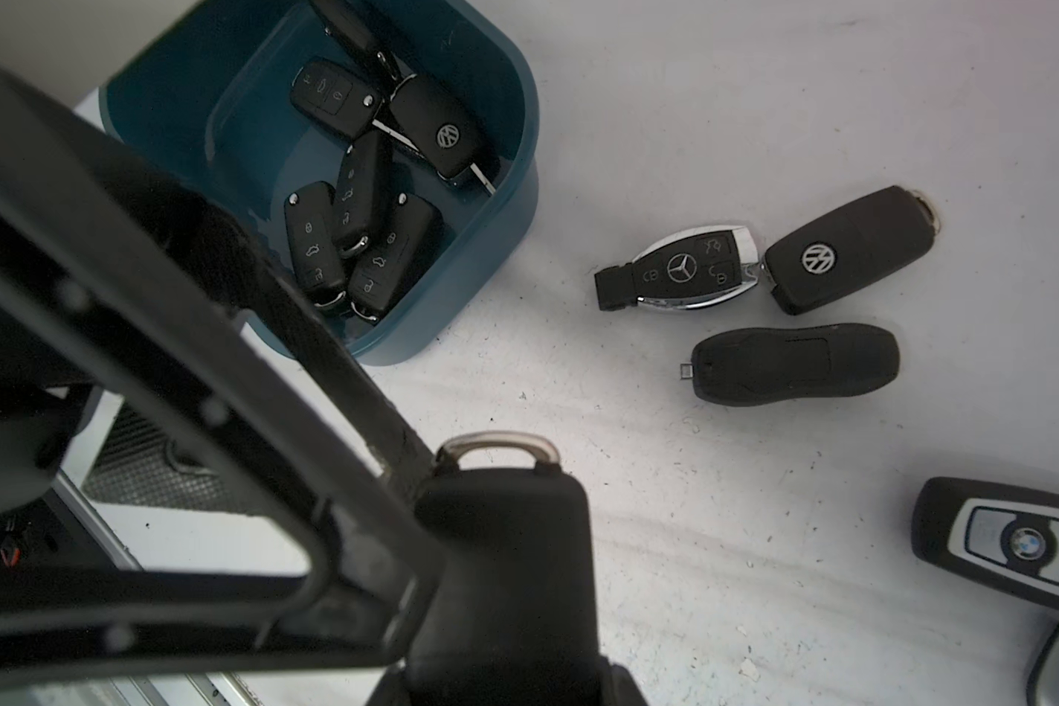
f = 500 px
the black three-button flip-key fob at (322,274) vs the black VW car key at (857,243), which is further away
The black three-button flip-key fob
dist the black VW car key at (857,243) to the black three-button flip-key fob at (322,274)?
264 millimetres
the black VW car key at (857,243) how wide
34 millimetres
